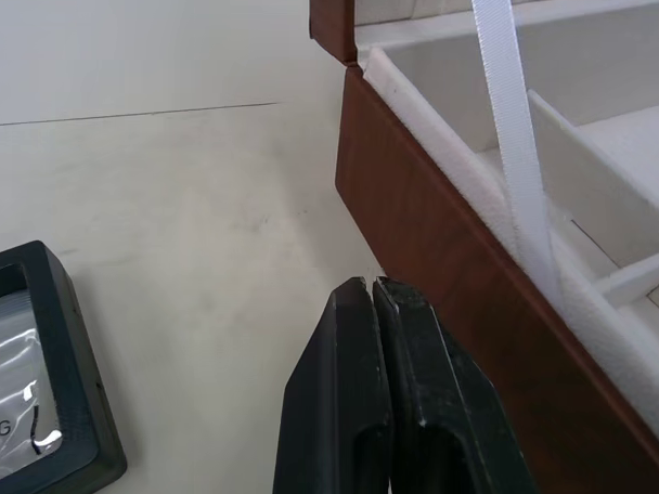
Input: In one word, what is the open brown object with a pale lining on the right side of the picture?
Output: Box
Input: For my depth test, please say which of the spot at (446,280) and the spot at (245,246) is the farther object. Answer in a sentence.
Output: That would be the spot at (245,246).
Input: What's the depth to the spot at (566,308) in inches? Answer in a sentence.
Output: It's about 3.2 inches away.
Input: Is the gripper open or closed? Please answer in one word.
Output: Closed
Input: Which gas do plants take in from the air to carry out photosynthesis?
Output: Carbon dioxide
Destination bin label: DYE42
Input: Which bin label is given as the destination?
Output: Bin DYE42
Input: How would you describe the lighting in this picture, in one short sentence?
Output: The lighting is soft and fairly dim, with gentle shadows.
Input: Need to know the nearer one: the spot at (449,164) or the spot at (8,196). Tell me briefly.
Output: the spot at (449,164)
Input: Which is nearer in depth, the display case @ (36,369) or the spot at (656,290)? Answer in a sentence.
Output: The display case @ (36,369) sits closer.
